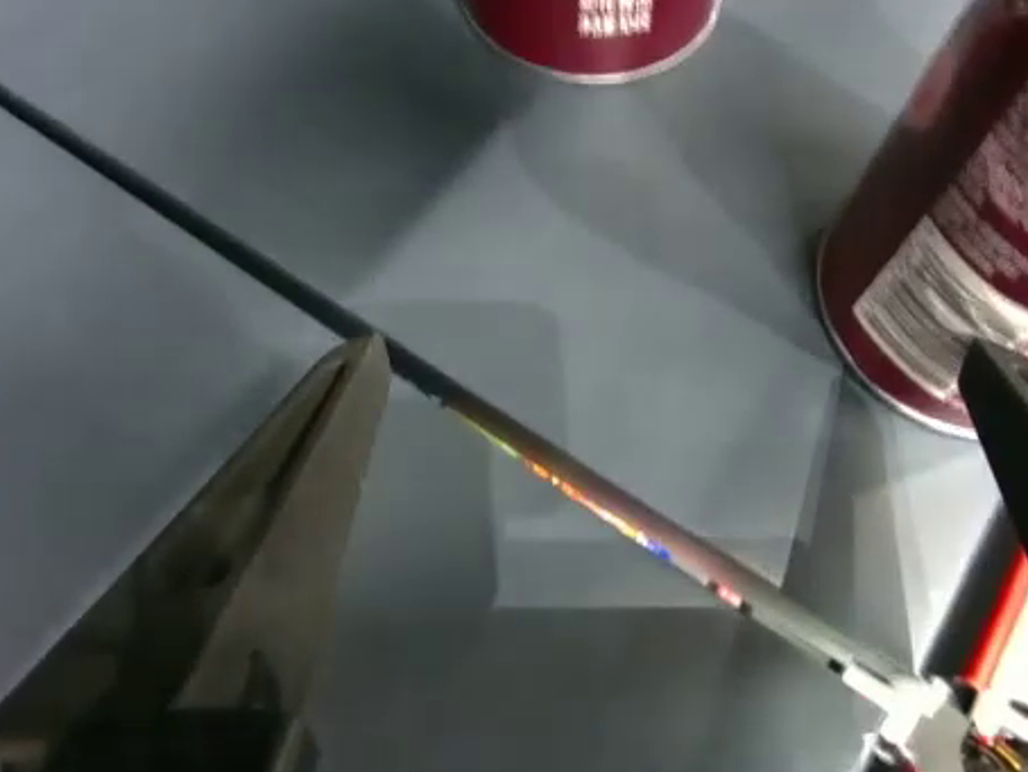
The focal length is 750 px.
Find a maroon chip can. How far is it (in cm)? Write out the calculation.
Pixel: (596, 28)
Endpoints: (481, 29), (709, 29)
Size in the image = 709 - 481 = 228 px
Actual size ≈ 5.6 cm
Depth = focal length · actual size / size in the image = 750 · 5.6 / 228 = 18.4 cm
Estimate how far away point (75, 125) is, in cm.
17.4
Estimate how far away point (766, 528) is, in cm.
14.7
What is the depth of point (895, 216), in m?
0.12
